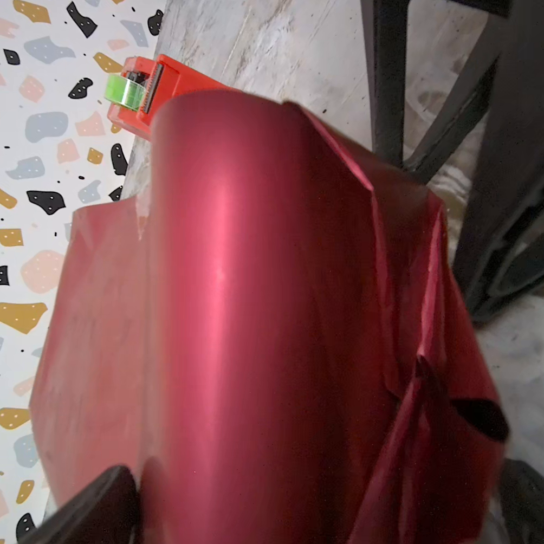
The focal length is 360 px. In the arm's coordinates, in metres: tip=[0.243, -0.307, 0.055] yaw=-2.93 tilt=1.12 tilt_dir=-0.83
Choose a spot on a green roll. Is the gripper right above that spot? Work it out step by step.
Green roll: at (121, 90)
Spot straight below the gripper: (315, 493)
Error right in the picture ≈ -0.183 m
Error up in the picture ≈ 0.263 m
Picture right, in the arm's axes = (cos(yaw), sin(yaw)) = (cos(-2.93), sin(-2.93)) = (-0.978, -0.210)
Picture up, in the arm's axes = (-sin(yaw), cos(yaw)) = (0.210, -0.978)
Move = error right × picture right + error up × picture up = -0.183 × (-0.978, -0.210) + 0.263 × (0.210, -0.978) = (0.234, -0.219) m
Goal = tip + move = (0.243, -0.307) + (0.234, -0.219) = (0.477, -0.526) m
Length of the move = √(0.234² + (-0.219)²) = 0.320 m
Lined up (within 0.02 m)? 0.320 ≥ 0.02, so no
